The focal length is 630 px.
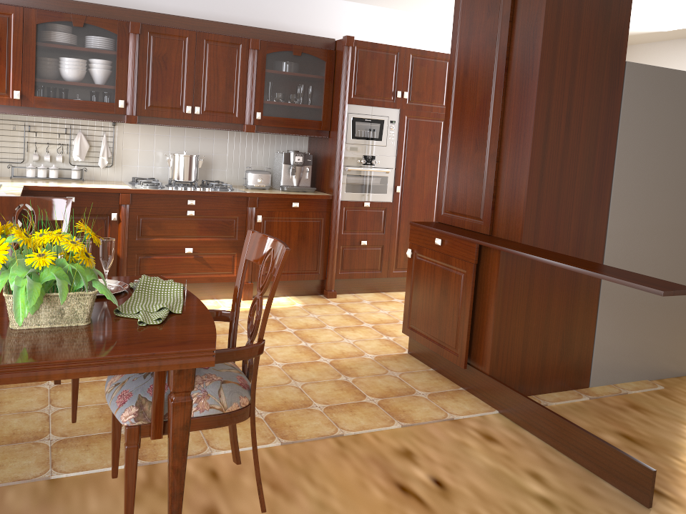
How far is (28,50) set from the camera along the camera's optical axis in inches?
156

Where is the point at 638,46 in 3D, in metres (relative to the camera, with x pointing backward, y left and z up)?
(-6.34, -3.03, 2.15)

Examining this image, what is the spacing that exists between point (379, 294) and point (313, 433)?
2.59 m

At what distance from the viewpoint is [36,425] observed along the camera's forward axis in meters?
2.62

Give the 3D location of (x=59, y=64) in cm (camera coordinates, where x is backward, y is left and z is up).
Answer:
(-406, 187, 126)

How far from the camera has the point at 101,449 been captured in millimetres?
2477

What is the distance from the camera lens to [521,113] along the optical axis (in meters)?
3.10

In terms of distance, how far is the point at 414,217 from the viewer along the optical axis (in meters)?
5.31

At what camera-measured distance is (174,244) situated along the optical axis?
450 cm

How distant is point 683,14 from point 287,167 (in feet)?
11.2

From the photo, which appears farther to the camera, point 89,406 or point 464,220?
point 464,220

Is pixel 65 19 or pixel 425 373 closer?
pixel 425 373

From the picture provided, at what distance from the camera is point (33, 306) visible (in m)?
1.41

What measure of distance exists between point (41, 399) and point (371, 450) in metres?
1.48

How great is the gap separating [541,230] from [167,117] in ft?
8.86

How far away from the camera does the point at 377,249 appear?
5.22 meters

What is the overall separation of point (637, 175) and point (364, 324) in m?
1.96

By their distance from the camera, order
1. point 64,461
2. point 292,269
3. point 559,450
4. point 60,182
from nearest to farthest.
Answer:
1. point 64,461
2. point 559,450
3. point 60,182
4. point 292,269

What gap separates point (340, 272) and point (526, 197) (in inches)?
89.4

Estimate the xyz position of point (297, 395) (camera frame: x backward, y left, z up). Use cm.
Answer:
(-311, 22, -66)

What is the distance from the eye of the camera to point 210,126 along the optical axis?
4571mm

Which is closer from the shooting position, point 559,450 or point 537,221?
point 559,450

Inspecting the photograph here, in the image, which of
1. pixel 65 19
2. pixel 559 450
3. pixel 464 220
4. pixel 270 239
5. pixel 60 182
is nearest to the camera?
pixel 270 239
